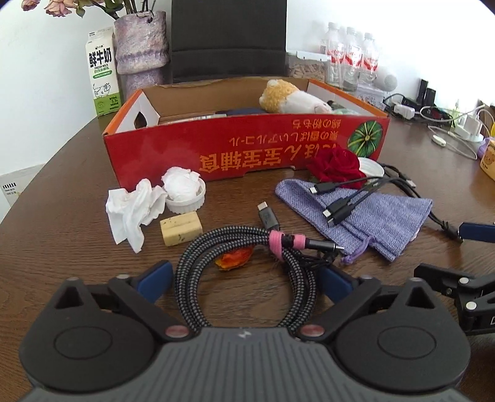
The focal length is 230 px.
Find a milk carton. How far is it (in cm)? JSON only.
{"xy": [100, 53], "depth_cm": 37.9}
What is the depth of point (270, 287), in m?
0.148
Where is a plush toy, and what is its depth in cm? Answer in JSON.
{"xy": [281, 96], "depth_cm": 31.3}
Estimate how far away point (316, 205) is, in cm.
19.8
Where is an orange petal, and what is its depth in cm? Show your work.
Pixel: (236, 258)
Opposite edges: (217, 265), (252, 253)
Apparent span = √((252 − 217)² + (265 − 253)²) = 37 px
Actual span ≈ 2.6 cm
Depth = focal length × actual span ÷ apparent span = 230 × 2.6 ÷ 37 = 16.2 cm
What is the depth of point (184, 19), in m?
0.361
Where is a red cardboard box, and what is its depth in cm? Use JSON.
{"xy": [143, 145], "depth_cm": 19.0}
